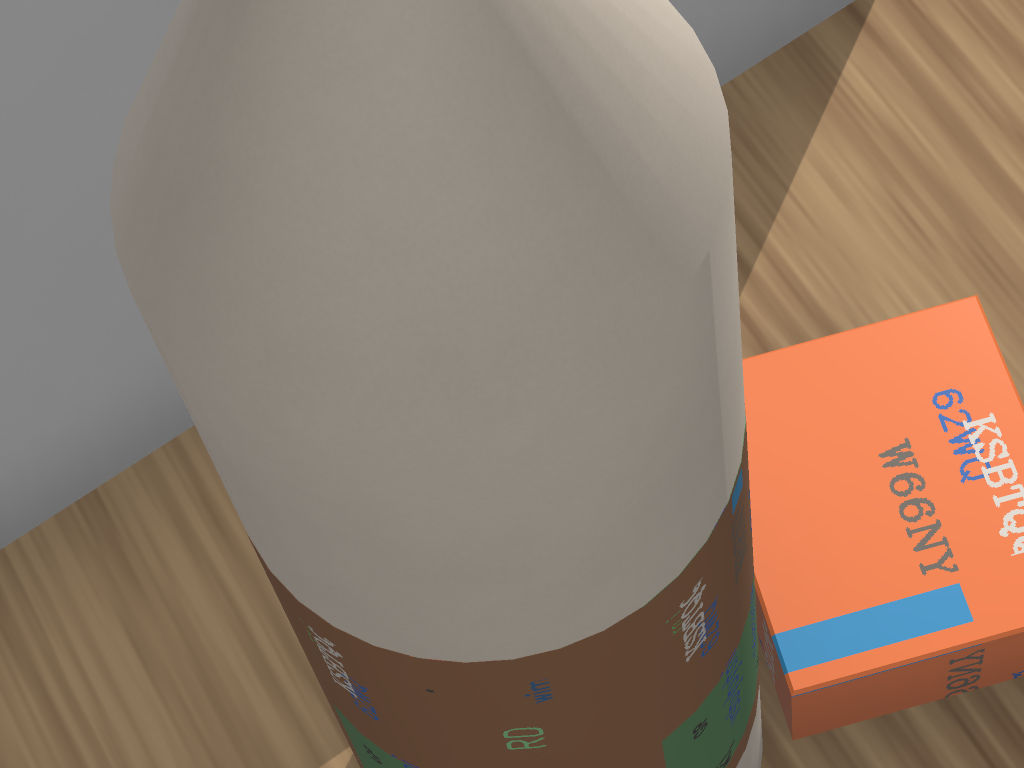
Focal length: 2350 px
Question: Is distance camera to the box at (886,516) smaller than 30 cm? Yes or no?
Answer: no

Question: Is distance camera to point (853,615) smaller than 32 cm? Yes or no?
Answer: no

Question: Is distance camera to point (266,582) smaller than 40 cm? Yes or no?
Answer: no

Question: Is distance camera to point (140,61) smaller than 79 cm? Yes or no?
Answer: yes

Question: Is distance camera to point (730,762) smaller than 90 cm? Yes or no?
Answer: yes

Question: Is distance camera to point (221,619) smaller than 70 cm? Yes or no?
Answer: yes

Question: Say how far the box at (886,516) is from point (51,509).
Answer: 20.2 cm or so.

